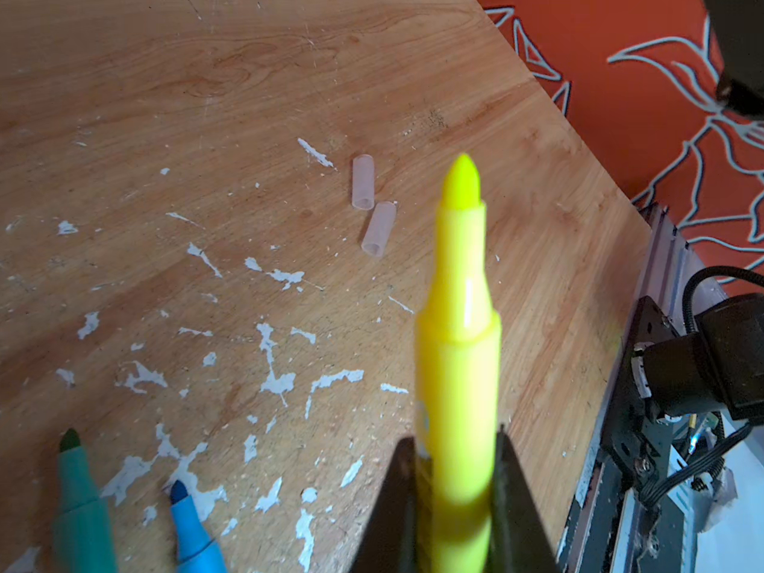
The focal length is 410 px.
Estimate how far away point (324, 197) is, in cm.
27.4
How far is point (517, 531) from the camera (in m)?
0.06
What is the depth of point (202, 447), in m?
0.18
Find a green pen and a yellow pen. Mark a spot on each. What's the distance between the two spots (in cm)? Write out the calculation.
Green pen: pixel (84, 540), depth: about 14.2 cm
Yellow pen: pixel (449, 532), depth: about 6.5 cm
Offset across the image: about 13.9 cm
Depth offset = 14.2 - 6.5 = 7.7 cm
Distance = sqrt(offset across the image^2 + depth offset^2) = sqrt(13.9^2 + 7.7^2) = 15.9 cm
